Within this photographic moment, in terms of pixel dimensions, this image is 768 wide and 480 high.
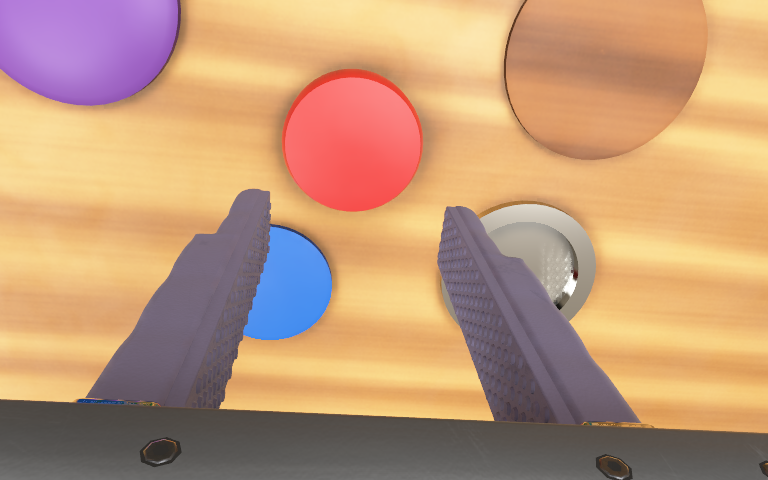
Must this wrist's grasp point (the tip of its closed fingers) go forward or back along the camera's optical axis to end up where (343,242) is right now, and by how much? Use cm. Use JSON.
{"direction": "forward", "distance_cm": 9.5}

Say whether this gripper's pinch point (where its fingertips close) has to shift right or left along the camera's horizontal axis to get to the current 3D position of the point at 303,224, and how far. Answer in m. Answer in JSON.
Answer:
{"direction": "left", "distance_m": 0.033}

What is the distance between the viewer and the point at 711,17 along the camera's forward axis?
0.270 metres

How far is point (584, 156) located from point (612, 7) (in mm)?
72

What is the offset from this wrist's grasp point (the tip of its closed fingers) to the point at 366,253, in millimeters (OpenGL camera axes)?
(1, -12, -98)

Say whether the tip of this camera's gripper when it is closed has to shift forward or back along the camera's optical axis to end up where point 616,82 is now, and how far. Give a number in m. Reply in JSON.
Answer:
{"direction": "forward", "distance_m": 0.066}

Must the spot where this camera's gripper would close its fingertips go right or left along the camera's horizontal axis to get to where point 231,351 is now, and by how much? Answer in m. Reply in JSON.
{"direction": "left", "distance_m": 0.028}

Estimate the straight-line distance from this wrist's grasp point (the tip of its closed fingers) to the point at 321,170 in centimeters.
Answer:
6.5

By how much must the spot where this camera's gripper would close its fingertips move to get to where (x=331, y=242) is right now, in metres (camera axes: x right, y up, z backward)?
(-0.018, -0.006, -0.094)

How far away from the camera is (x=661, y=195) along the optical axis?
1.000 ft

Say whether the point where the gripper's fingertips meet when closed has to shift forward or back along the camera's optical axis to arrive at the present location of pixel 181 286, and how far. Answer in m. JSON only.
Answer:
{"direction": "back", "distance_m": 0.081}

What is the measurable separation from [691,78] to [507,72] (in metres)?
0.093

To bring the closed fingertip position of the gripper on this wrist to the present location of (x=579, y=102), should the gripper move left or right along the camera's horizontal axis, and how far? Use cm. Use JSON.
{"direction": "right", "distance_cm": 10.8}

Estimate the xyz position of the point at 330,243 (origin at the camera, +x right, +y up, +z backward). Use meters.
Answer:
(-0.029, -0.002, -0.302)

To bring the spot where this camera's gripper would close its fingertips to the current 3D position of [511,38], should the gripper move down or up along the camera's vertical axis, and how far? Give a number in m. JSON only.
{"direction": "up", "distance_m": 0.091}

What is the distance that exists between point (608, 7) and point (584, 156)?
71mm

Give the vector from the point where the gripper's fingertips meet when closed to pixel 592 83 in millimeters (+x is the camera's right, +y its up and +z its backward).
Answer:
(113, 73, -66)

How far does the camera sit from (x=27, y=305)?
0.304 metres

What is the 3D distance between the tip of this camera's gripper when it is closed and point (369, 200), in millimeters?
66

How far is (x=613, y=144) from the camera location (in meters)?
0.286
